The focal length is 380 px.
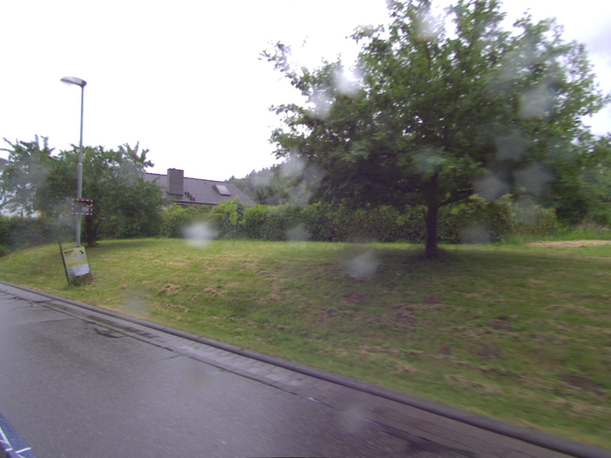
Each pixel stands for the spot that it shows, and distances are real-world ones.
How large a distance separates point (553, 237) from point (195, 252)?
1324 centimetres

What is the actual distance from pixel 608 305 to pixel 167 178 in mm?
34848

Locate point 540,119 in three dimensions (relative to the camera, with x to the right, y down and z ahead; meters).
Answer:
(3.45, -1.56, 5.69)

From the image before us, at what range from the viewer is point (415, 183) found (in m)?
7.94

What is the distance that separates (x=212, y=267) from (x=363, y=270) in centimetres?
459

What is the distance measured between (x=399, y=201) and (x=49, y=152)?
722 inches

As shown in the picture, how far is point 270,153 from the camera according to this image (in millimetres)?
8126

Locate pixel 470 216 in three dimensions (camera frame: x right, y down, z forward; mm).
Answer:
(5455, -411, 12813)

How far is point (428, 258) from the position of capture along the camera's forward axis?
8.01 metres

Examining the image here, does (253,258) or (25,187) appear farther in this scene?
(25,187)

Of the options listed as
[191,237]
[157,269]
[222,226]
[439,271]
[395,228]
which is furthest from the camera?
[191,237]

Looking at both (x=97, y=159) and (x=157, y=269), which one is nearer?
(x=157, y=269)

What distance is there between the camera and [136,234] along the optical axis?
2667cm

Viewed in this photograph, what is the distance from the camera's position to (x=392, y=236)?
14790mm

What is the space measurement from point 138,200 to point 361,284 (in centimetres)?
1343

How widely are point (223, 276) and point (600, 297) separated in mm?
7148

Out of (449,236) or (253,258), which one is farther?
(449,236)

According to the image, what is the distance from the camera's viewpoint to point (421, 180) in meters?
7.65

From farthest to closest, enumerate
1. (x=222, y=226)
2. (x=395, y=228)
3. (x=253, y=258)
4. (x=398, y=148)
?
(x=222, y=226) > (x=395, y=228) > (x=253, y=258) > (x=398, y=148)

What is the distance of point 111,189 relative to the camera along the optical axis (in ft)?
54.2

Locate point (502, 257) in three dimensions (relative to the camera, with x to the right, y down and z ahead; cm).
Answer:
(391, 56, 770)

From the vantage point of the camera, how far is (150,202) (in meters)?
17.2

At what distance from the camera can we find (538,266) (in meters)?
6.68
